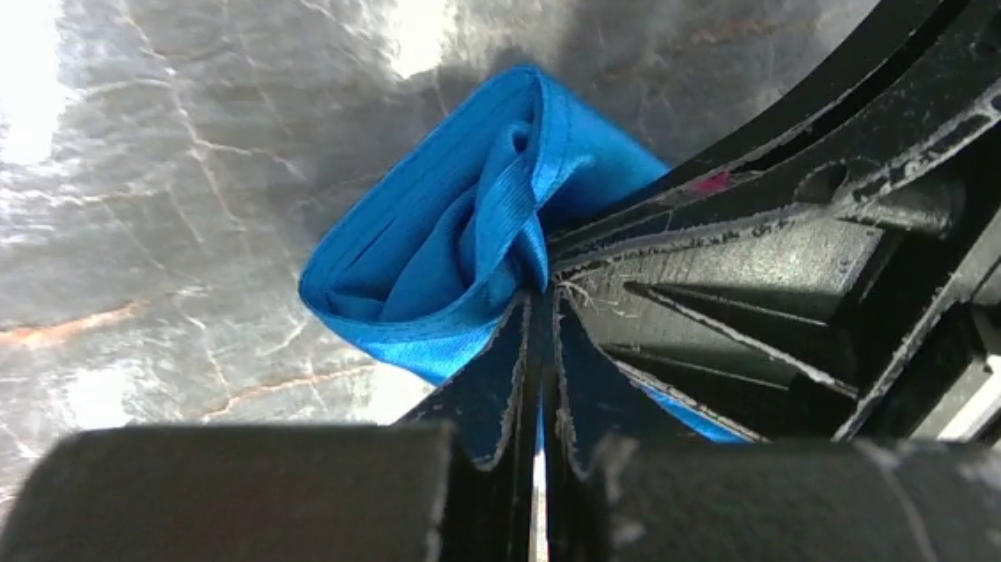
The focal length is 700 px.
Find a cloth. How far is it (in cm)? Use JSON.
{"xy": [417, 273], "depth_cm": 14.2}
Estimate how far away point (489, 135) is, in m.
0.14
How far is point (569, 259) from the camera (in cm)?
14.4
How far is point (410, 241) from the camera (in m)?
0.14
